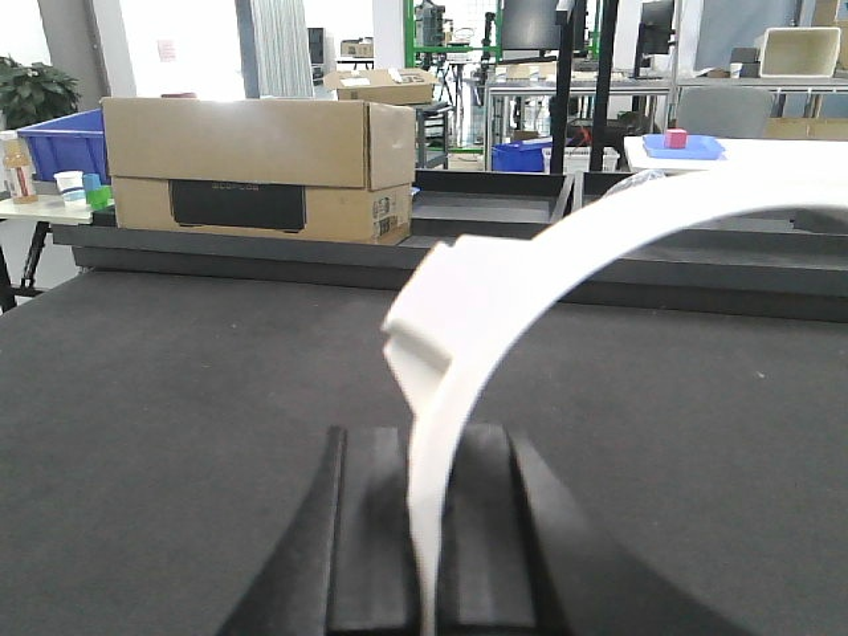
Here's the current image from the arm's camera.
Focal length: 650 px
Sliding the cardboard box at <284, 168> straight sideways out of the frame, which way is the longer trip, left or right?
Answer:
right
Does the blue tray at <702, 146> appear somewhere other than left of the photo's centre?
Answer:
yes
